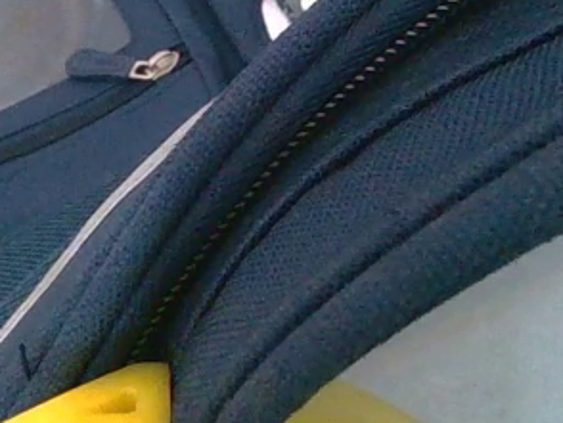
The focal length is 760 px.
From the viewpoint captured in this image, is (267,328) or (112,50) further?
(112,50)

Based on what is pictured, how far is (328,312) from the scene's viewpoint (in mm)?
67

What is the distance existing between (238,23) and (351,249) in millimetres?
219

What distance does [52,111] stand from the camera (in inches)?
10.49

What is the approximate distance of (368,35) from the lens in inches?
3.08

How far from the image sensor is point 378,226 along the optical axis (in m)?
0.069

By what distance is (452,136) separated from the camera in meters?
0.071

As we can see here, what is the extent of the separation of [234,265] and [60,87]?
21.3 cm

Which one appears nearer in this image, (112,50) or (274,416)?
(274,416)

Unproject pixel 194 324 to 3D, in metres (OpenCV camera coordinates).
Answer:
(-0.010, 0.012, 0.083)

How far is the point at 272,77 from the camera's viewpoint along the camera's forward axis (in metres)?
0.078

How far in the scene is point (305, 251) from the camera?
74mm

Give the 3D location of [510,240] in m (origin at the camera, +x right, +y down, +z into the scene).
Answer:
(0.019, 0.002, 0.065)

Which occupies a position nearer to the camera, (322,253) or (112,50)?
(322,253)

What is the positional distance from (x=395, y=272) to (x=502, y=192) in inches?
0.44

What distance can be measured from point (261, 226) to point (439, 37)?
2.7cm

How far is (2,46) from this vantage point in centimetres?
29.2

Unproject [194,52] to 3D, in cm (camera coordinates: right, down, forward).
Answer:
(-3.2, -5.9, 27.5)

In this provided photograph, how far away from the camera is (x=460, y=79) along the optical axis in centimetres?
7.4

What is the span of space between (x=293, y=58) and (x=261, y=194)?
0.015m

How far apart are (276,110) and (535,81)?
0.083 feet
